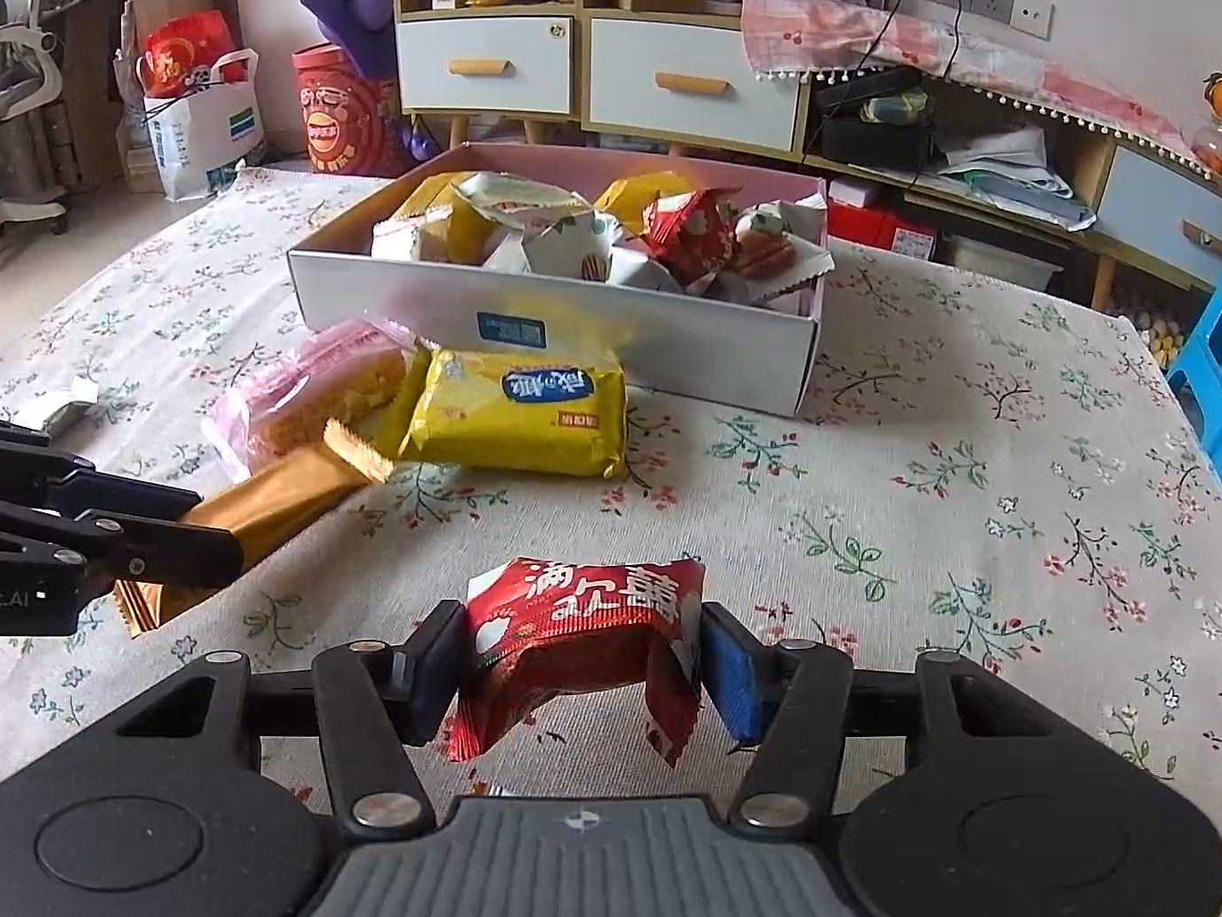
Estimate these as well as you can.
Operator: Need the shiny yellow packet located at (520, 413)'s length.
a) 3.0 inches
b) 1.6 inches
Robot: a)
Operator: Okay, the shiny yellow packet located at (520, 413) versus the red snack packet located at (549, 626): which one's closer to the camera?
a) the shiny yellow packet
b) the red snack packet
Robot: b)
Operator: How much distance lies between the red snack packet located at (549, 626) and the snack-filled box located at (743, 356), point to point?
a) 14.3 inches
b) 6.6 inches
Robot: b)
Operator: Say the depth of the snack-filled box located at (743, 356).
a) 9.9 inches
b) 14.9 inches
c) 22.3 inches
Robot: a)
